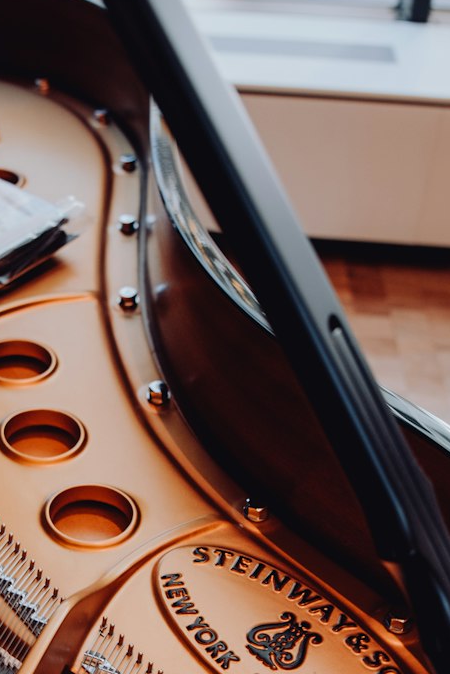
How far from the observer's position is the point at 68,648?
1.71 m

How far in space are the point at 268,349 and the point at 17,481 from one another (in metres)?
0.51

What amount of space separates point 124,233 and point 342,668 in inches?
54.5

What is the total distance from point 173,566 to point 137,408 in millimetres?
459

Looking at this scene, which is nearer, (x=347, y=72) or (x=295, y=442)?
(x=295, y=442)

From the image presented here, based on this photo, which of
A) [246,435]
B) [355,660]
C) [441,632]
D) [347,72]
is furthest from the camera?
[347,72]

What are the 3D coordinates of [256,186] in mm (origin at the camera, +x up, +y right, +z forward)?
(192, 39, 1553)

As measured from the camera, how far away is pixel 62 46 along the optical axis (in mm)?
3464

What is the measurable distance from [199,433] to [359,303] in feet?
7.75

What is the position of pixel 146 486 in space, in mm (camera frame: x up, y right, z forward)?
(-271, -142, 2098)

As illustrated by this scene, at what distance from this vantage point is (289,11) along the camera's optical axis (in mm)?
5323

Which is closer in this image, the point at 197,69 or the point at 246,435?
the point at 197,69

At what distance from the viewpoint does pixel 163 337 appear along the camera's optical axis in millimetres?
2416

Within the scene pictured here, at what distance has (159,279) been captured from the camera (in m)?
2.50

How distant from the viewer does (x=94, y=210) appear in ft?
9.61

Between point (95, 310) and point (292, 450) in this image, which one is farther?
point (95, 310)

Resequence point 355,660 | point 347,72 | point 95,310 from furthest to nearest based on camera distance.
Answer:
point 347,72 > point 95,310 > point 355,660

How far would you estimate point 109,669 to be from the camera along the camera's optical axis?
5.61 ft

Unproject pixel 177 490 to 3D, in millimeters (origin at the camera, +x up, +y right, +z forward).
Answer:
(-277, -85, 2097)

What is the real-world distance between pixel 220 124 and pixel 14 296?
113 cm

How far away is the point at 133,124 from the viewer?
326 cm

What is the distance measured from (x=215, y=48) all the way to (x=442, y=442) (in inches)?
131

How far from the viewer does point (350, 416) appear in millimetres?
1462
